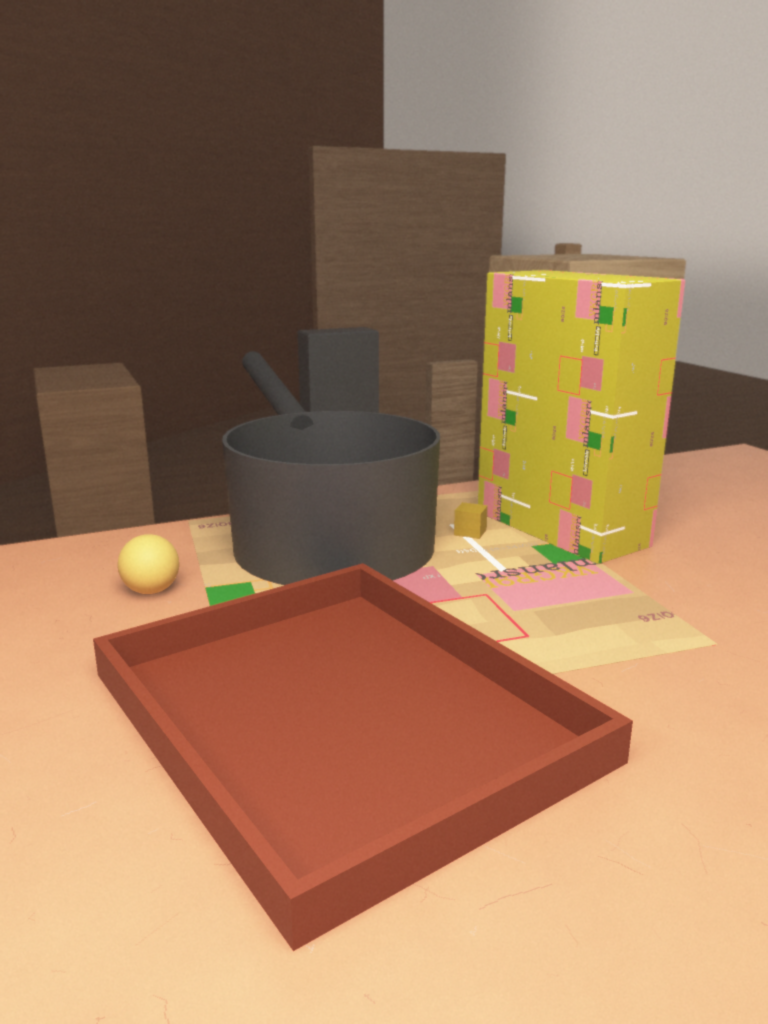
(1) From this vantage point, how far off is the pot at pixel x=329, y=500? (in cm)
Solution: 56.2
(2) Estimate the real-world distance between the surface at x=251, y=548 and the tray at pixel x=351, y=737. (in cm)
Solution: 22.4
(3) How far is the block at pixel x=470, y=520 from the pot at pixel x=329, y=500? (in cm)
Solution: 16.1
